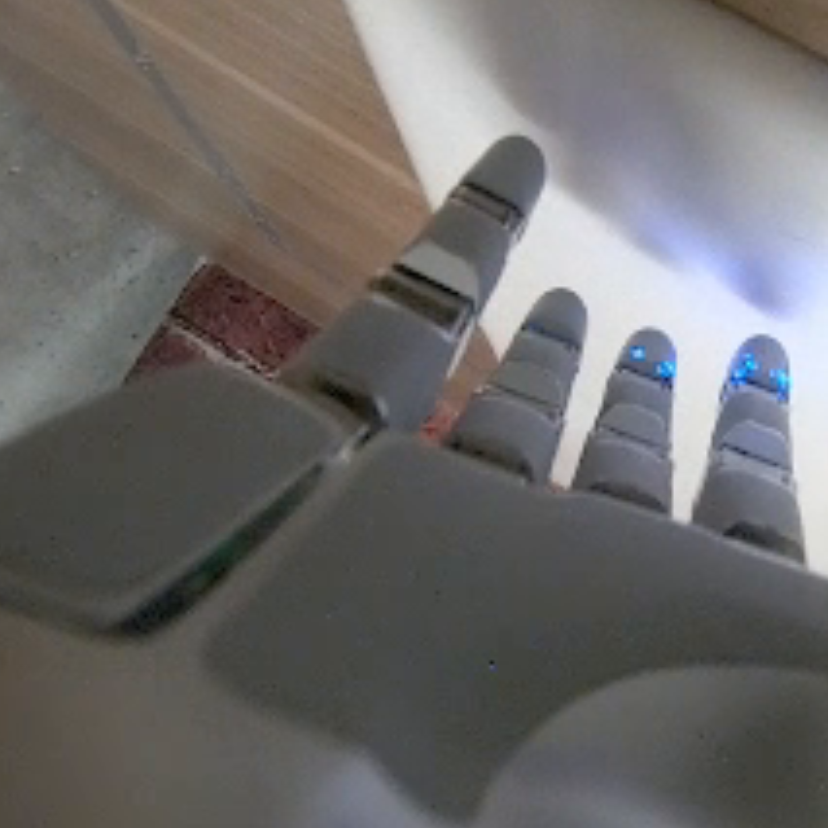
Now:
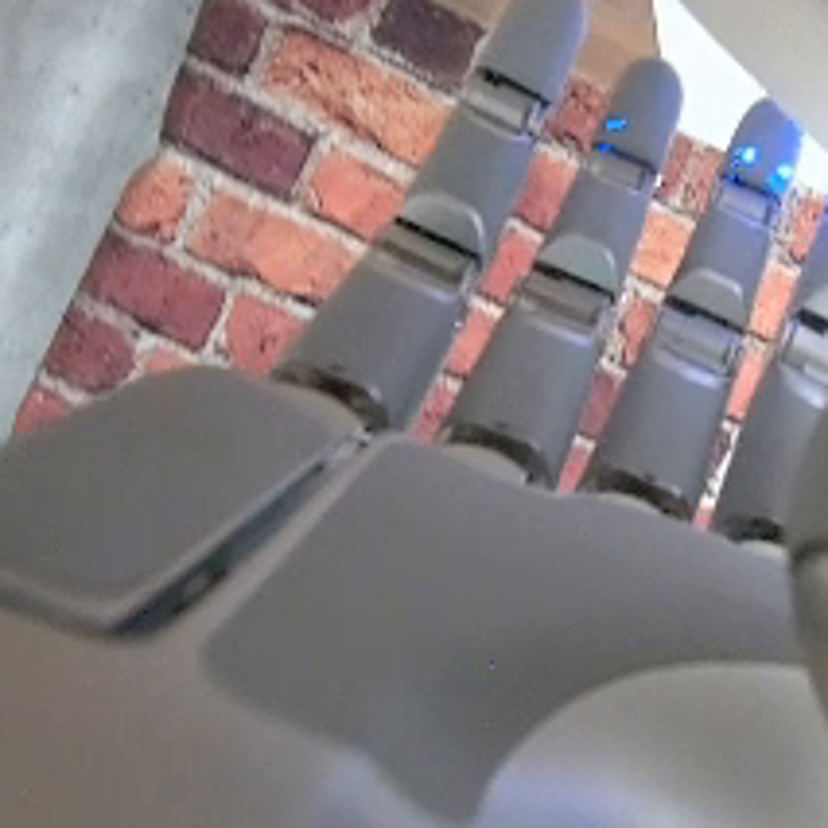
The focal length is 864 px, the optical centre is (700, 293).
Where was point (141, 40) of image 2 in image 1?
[80, 362]
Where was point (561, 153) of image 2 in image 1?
hidden
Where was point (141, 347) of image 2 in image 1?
out of view
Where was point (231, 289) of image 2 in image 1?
hidden
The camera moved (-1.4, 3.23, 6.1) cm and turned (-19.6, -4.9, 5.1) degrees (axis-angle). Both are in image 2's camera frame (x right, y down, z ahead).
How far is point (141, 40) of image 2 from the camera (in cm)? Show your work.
Match in image 1: (80, 362)
Lens distortion: small, but non-square pixels can throw off triangulation
Estimated depth ≈ 71.1 cm
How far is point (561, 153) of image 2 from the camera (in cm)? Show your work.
Match in image 1: hidden, so can't triangulate
Estimated depth ≈ 74.9 cm
